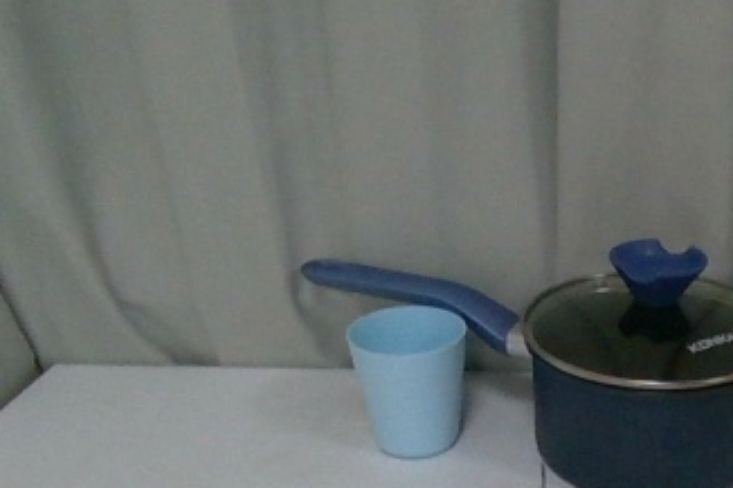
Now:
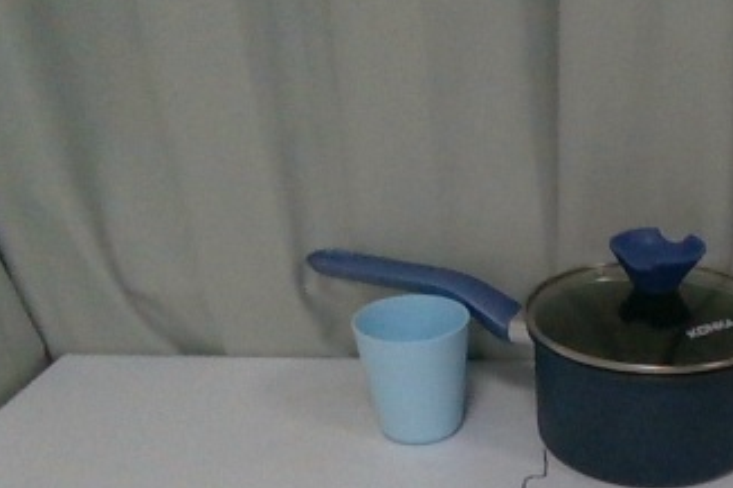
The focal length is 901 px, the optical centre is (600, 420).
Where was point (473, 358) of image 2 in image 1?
[470, 369]
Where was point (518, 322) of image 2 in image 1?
[515, 335]
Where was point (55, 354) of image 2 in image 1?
[45, 364]
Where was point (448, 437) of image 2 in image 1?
[444, 451]
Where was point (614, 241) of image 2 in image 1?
[614, 253]
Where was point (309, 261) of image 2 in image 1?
[303, 272]
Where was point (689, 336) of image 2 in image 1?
[690, 350]
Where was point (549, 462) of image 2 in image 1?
[547, 477]
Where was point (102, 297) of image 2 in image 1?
[93, 307]
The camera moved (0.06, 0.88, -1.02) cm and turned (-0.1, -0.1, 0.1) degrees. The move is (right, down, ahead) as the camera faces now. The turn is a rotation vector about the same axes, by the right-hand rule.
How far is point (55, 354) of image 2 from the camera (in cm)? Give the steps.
Match in image 1: (45, 364)
Lens distortion: small
Corrected for the turn = (45, 364) rotated by (0.1, 0.1, -0.1) degrees = (47, 363)
Parallax in y = 363 − 354 = 9 px, too small to triangulate
Estimated depth ≈ 71.1 cm
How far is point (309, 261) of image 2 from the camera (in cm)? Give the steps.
Match in image 1: (303, 272)
Lens distortion: small
Corrected for the turn = (303, 272) rotated by (0.1, 0.1, -0.1) degrees = (304, 271)
Parallax in y = 271 − 261 = 10 px
Pixels from centre = 271 − 420 = -149 px
Depth = (focal length × move down − pixels from centre × move ahead) ÷ parallax = (901 × 0.88 − (-149) × (-1.02)) ÷ 10 = (792.88 − 151.98) ÷ 10 = 640.9 ÷ 10 = 64.1 cm
